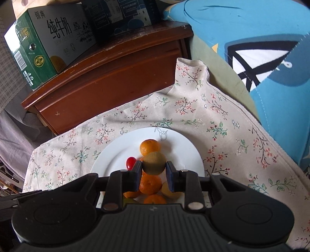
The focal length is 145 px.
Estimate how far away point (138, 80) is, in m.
0.332
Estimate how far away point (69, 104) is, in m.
0.340
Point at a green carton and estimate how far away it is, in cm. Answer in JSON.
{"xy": [46, 44], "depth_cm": 21.4}
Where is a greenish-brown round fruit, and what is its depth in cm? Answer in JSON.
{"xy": [154, 163], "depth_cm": 14.0}
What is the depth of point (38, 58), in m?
0.222
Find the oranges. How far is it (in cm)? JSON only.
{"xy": [150, 148], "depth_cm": 23.6}
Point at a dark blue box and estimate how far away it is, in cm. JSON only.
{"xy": [124, 17], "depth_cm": 36.9}
